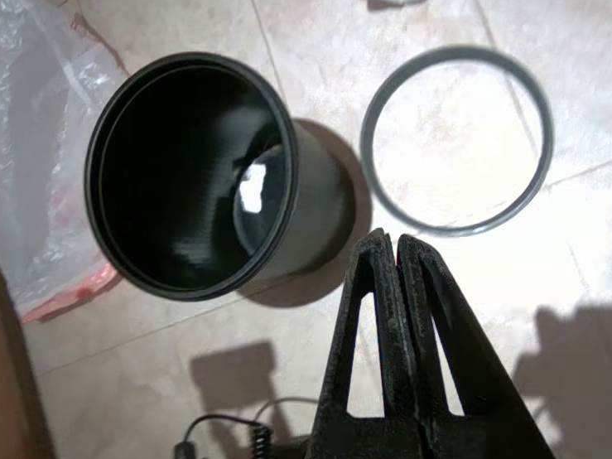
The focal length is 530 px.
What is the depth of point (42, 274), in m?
0.884
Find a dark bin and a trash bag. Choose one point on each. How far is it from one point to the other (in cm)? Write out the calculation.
Dark bin: at (193, 122), depth ≈ 65.2 cm
Trash bag: at (53, 76), depth ≈ 84.1 cm
Gap across the image ≈ 31.2 cm
Depth gap = 84.1 − 65.2 = 18.9 cm
Straight-line distance = √(gap across the image² + depth gap²) = √(31.2² + 18.9²) = 36.5 cm
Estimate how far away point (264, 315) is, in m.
0.807
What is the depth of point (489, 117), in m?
0.704
